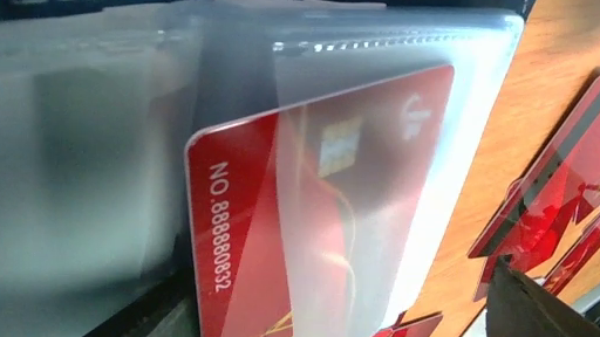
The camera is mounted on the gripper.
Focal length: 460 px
Q1. Check the distance from my fingertips to the red VIP card located at (375, 131).
A1. The red VIP card located at (375, 131) is 3.5 cm away.

